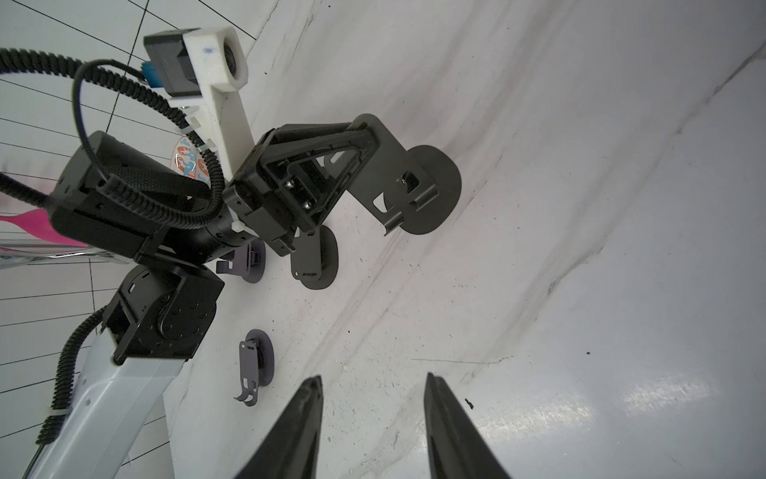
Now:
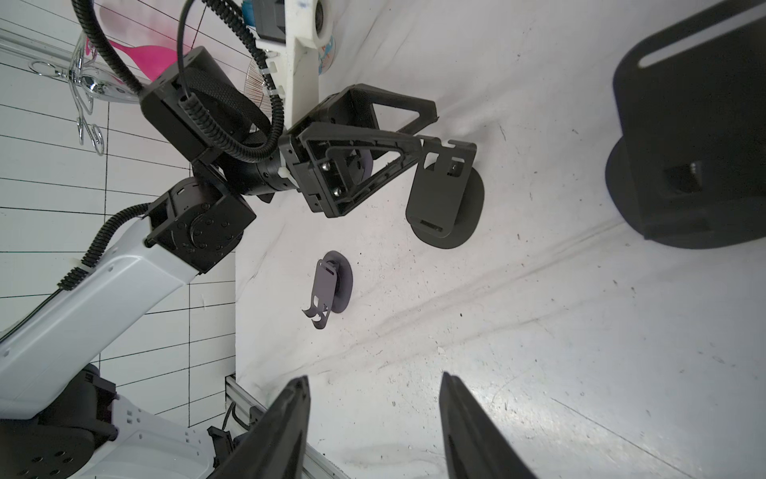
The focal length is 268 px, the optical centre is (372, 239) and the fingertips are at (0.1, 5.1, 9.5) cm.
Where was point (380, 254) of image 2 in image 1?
[287, 314]
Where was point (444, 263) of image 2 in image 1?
[328, 298]
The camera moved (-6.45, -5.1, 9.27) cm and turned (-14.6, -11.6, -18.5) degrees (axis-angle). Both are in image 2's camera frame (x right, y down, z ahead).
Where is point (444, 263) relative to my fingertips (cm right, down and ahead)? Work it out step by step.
Match in image 1: (328, 298)
Lens distortion: small
With the camera's turn undone = (328, 298) rotated by (14.6, 11.6, 18.5) degrees = (377, 222)
Disparity in x = 377 - 444 = -67 px
Pixels from centre = 377 - 372 = 5 px
Depth = (focal length · move right - pixels from centre · move ahead) / disparity = (268 · (-6.45) - 5 · 9.27) / (-67) = (-1728.6 - 46.35) / (-67) = -1774.95 / (-67) = 26.5 cm
Right of the camera = (x - centre x) · depth / focal length = (444 - 372) · 26.5 / 268 = 7.1 cm
Down from the camera = (y - centre y) · depth / focal length = (263 - 239) · 26.5 / 268 = 2.4 cm
Offset = (right, down, depth) - fingertips = (7.1, 2.4, 26.5) - (0.1, 5.1, 9.5) = (7.0, -2.7, 17.0) cm
Between the fingers? no
